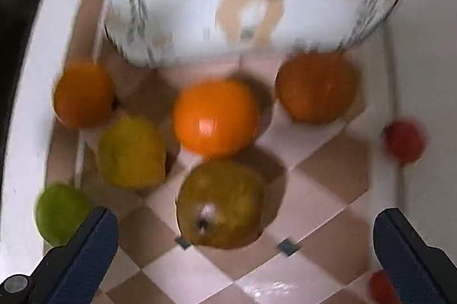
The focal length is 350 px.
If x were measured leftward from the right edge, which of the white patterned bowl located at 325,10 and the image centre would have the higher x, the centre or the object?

the centre

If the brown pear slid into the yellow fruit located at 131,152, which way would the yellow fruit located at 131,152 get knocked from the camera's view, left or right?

left

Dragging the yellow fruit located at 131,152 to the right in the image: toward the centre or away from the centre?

toward the centre

